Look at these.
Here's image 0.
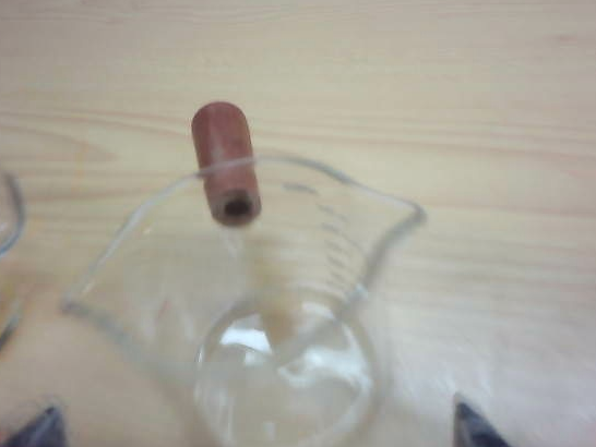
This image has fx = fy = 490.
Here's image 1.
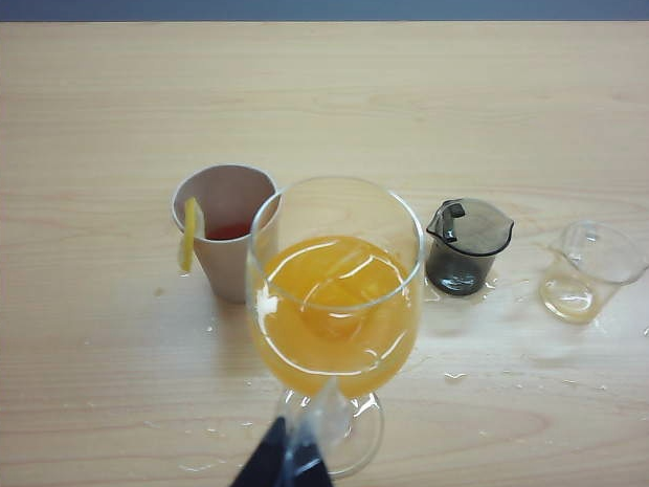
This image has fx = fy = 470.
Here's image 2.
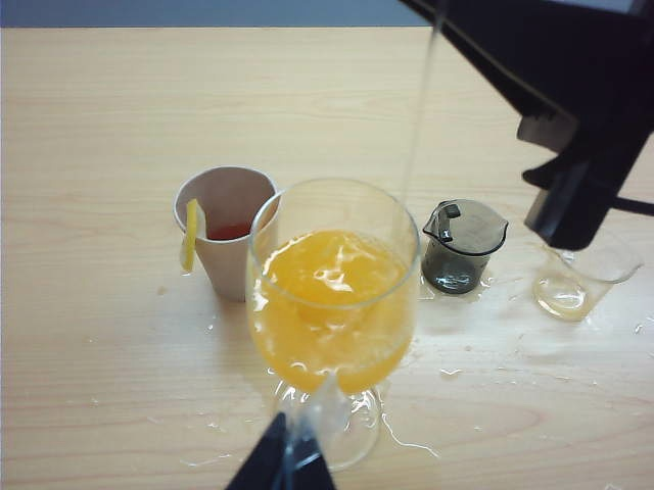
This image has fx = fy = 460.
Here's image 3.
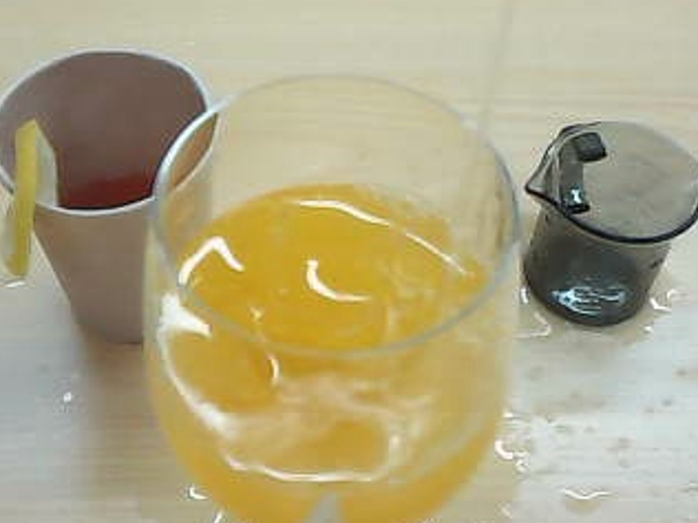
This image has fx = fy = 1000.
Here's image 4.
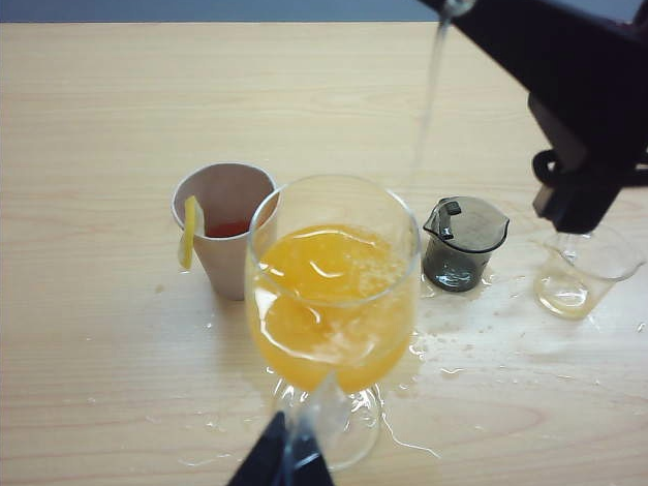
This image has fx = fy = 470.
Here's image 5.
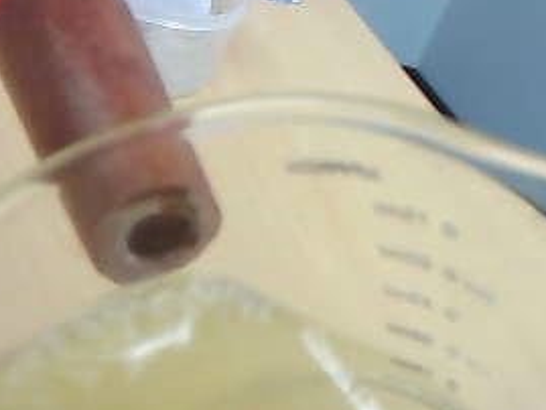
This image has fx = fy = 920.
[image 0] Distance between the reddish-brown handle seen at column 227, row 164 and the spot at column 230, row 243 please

1.8 inches.

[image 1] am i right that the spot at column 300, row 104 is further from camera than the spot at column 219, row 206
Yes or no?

Yes.

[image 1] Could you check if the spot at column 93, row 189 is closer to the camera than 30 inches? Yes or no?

Yes.

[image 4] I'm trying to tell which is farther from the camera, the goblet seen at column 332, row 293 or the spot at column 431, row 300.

The spot at column 431, row 300.

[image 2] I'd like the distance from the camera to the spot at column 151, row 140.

20.1 inches.

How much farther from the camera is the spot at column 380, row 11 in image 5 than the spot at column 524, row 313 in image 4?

81.2 inches.

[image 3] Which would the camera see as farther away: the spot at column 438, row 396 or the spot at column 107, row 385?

The spot at column 107, row 385.

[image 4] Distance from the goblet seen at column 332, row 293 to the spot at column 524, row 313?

9.7 inches.

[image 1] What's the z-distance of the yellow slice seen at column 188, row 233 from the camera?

11.9 inches.

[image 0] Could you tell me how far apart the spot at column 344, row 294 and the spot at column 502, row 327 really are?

1.8 inches.

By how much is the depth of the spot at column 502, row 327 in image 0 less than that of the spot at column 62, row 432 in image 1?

7.3 inches.

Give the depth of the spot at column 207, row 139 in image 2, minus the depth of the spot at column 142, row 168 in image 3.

5.1 inches.

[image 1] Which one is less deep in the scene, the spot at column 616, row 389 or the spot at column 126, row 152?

The spot at column 616, row 389.

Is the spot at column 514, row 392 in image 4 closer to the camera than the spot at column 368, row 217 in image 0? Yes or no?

No.

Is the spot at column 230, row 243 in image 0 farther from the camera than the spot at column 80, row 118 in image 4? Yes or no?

No.

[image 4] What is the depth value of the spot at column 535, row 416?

13.0 inches.

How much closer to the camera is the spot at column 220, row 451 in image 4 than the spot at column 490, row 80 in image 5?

80.2 inches.

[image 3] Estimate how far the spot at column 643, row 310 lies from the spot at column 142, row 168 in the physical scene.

8.1 inches.

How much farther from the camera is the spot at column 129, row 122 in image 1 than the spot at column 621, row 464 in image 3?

6.7 inches.

